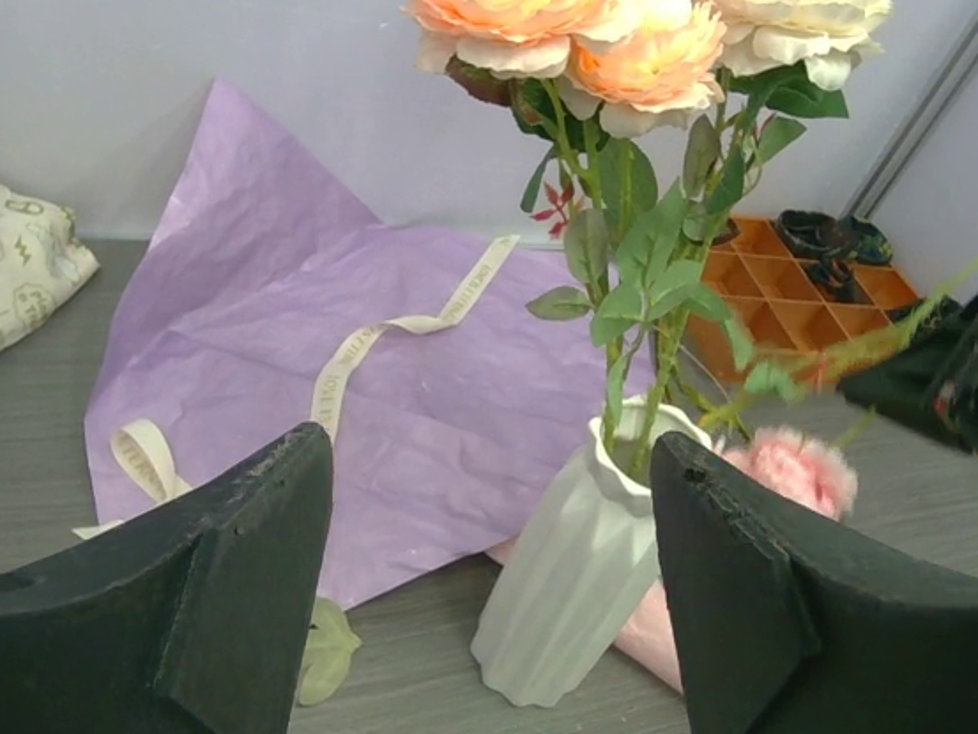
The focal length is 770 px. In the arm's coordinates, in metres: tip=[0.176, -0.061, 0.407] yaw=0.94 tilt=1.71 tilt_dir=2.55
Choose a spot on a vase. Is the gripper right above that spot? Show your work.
Vase: pixel (580, 570)
Spot straight below the gripper: below the picture
Offset right in the picture: about 0.109 m
Offset up in the picture: about 0.127 m
Picture right, in the arm's axes = (cos(yaw), sin(yaw)) = (cos(0.94), sin(0.94)) = (0.590, 0.808)
Picture up, in the arm's axes = (-sin(yaw), cos(yaw)) = (-0.808, 0.590)
Move = offset right * picture right + offset up * picture up = 0.109 * (0.590, 0.808) + 0.127 * (-0.808, 0.590) = (-0.038, 0.163) m
New position = tip + move = (0.176, -0.061) + (-0.038, 0.163) = (0.138, 0.102) m
Length of the move = sqrt((-0.038)^2 + 0.163^2) = 0.167 m
Lined up (within 0.02 m)? 0.167 >= 0.02, so no
